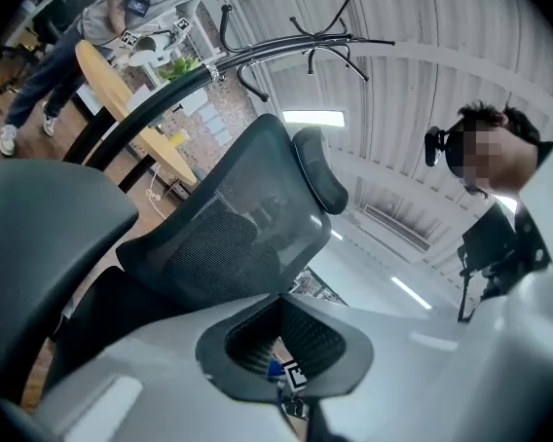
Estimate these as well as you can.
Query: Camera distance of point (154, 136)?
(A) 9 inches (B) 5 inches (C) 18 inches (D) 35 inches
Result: C
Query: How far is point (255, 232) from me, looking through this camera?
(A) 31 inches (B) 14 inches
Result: B
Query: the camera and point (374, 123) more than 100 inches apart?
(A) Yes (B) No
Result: B
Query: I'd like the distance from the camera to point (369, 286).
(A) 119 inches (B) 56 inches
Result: A
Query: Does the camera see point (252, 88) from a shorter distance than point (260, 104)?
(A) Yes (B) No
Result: A
